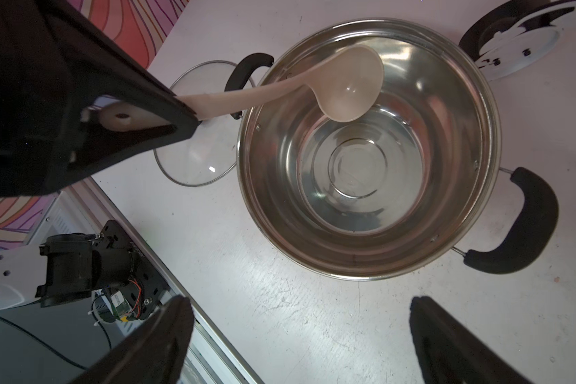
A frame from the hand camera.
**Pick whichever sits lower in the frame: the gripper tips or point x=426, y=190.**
In the frame, the gripper tips appear lower than point x=426, y=190.

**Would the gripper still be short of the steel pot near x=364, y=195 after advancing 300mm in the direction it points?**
No

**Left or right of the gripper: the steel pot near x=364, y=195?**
Right, as far as I can tell.

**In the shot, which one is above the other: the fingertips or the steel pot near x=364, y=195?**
The steel pot near x=364, y=195 appears above the fingertips in the shot.

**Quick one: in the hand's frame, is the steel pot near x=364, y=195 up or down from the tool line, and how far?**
You'd move 83mm down.

